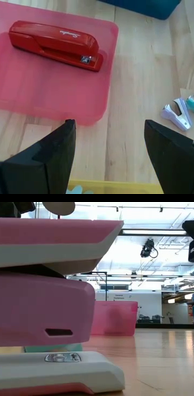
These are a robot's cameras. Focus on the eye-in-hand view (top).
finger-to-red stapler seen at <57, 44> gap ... 0.24 m
